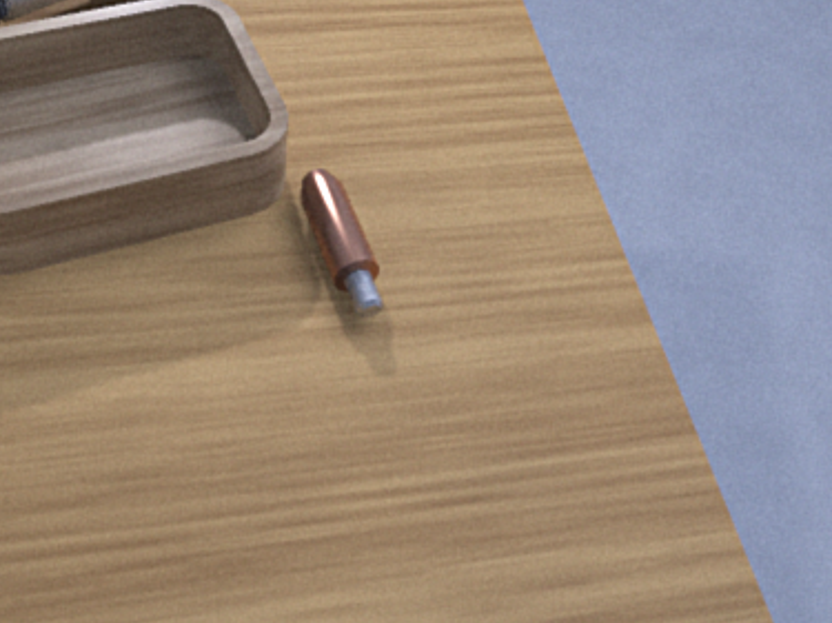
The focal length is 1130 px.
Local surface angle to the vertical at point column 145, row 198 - 0°
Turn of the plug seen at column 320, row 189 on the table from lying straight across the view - 70°
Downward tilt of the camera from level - 53°
